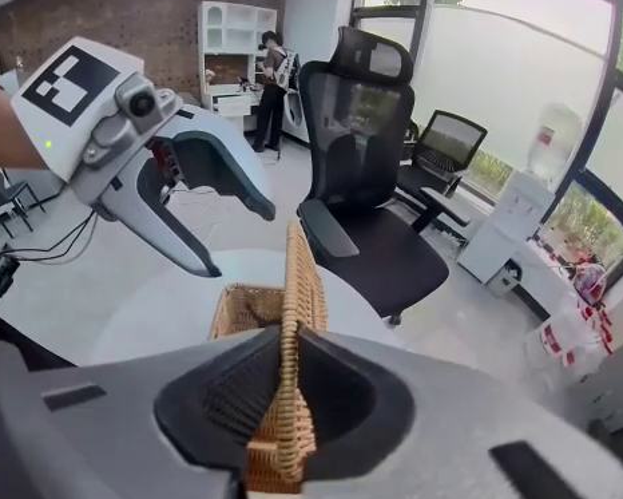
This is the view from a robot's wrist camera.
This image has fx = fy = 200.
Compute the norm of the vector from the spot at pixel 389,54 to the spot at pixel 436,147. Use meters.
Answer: 1.215 m
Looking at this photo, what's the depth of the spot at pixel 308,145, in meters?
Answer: 2.916 m
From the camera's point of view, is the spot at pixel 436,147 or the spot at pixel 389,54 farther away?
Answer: the spot at pixel 436,147
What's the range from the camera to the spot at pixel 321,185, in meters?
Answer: 0.748 m
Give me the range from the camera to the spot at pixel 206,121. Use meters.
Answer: 0.134 m
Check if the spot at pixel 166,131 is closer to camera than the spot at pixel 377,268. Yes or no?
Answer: yes
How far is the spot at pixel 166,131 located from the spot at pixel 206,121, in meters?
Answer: 0.035 m
